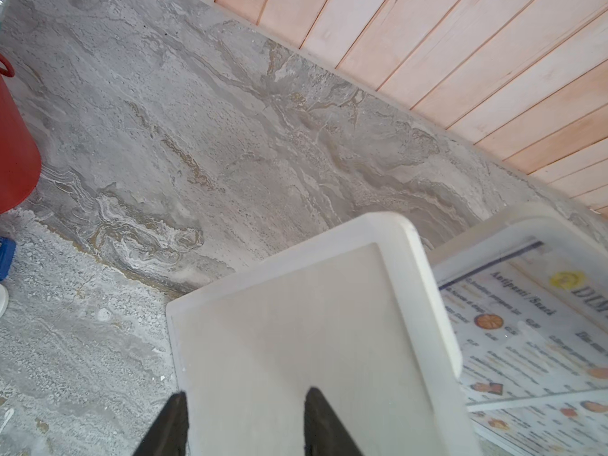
> At what distance from the camera does the spot at (367,208) appear?
[A] 407 millimetres [B] 794 millimetres
[A] 407 millimetres
> At what distance from the camera does the spot at (566,369) appear?
[A] 236 millimetres [B] 491 millimetres [C] 164 millimetres [D] 341 millimetres
[A] 236 millimetres
> At what distance from the camera does the spot at (344,401) appear?
[A] 75 millimetres [B] 224 millimetres [C] 129 millimetres [D] 43 millimetres
[C] 129 millimetres
